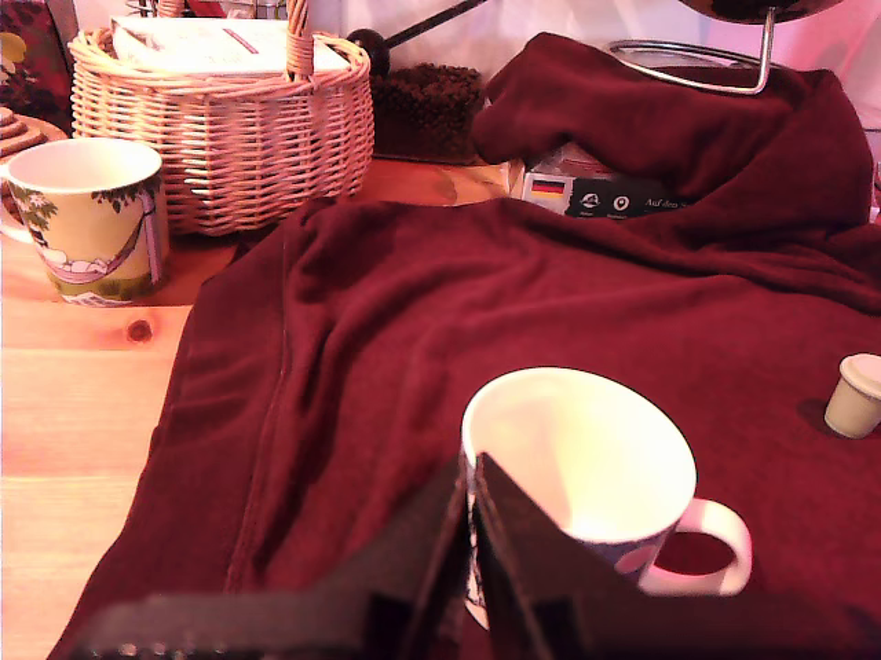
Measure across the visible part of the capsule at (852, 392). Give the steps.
Physical size ≈ 4.1 cm
Endpoints: (852, 355), (852, 437)
Size in the image = 437 − 355 = 82 px
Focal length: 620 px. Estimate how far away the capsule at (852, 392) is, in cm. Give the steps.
Distance = focal length × physical size ÷ size in the image = 620 × 4.1 ÷ 82 = 31.0 cm
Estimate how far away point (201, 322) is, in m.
0.352
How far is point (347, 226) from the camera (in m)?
0.402
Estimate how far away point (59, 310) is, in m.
0.369
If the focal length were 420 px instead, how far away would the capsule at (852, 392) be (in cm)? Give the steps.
Distance = focal length × physical size ÷ size in the image = 420 × 4.1 ÷ 82 = 21.0 cm
